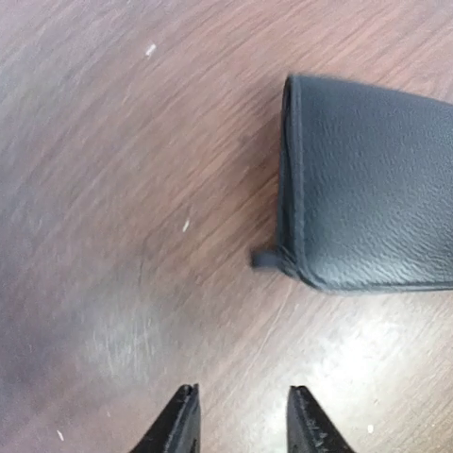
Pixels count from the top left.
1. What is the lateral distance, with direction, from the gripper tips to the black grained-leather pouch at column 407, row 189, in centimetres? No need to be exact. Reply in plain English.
For the fingers to line up with the black grained-leather pouch at column 407, row 189, the hand should shift 8 cm to the right.
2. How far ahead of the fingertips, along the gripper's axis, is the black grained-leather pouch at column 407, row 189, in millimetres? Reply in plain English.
Projected onto the approach axis, the distance from the fingertips to the black grained-leather pouch at column 407, row 189 comes to 71 mm.
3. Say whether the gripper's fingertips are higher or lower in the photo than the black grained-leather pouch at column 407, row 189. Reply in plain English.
The gripper's fingertips are lower in the photo.
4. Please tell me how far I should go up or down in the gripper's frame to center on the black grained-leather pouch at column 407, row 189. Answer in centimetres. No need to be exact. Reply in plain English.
The TCP, moving up or down in the end effector's frame to center on the black grained-leather pouch at column 407, row 189, needs to go 5 cm up.
